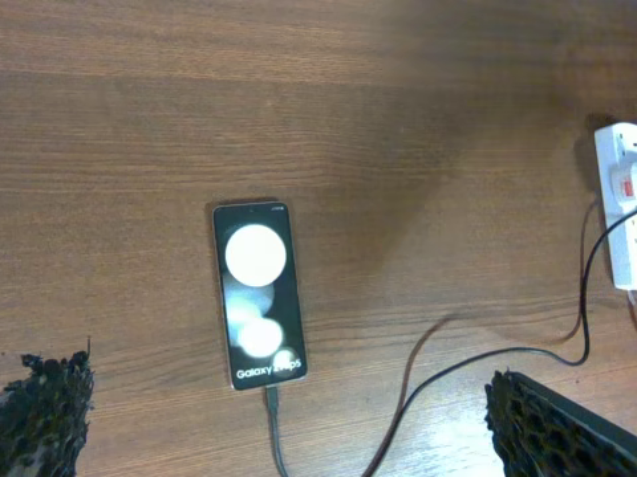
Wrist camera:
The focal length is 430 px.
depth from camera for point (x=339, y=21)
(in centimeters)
45.8cm
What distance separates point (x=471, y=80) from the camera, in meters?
0.511m
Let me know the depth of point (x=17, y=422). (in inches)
2.9in
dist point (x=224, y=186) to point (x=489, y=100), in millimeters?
333mm
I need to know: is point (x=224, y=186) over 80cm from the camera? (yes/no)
no
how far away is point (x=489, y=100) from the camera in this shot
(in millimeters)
517mm
